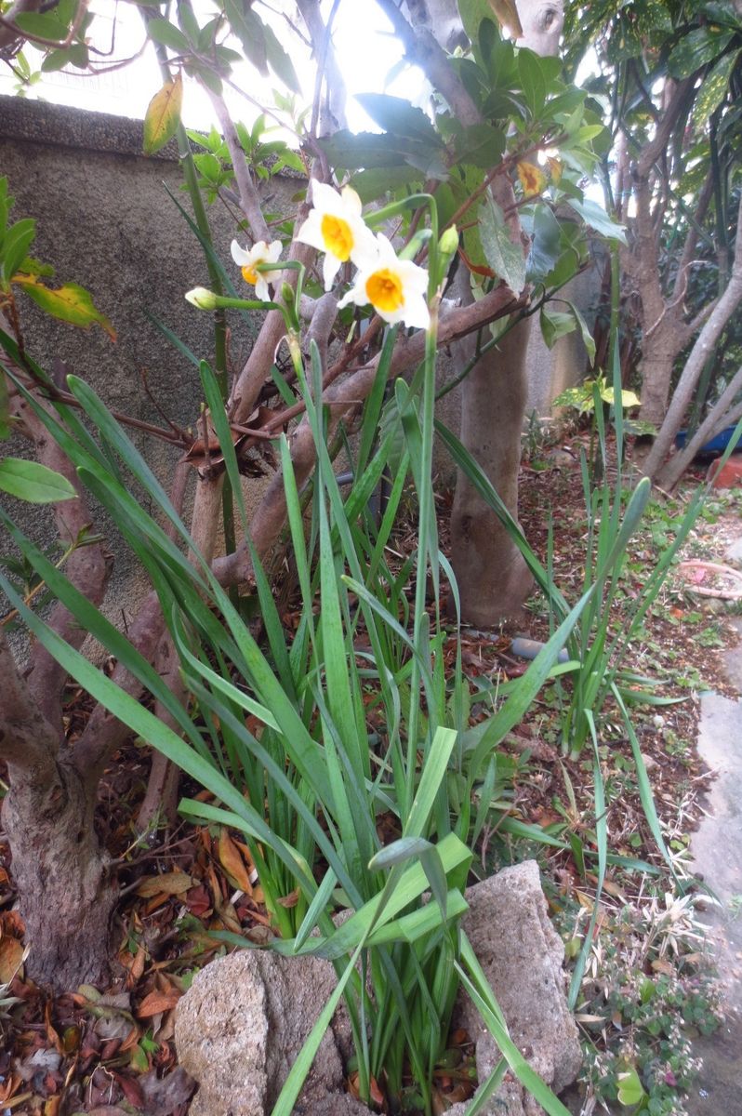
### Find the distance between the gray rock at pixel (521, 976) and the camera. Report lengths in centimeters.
Around 43 centimeters

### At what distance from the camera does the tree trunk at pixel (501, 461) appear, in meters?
Around 0.80 meters

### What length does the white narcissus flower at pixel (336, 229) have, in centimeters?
Around 4 centimeters

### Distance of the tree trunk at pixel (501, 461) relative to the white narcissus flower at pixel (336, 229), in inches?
Around 20 inches

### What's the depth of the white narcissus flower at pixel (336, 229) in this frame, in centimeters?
Around 31 centimeters

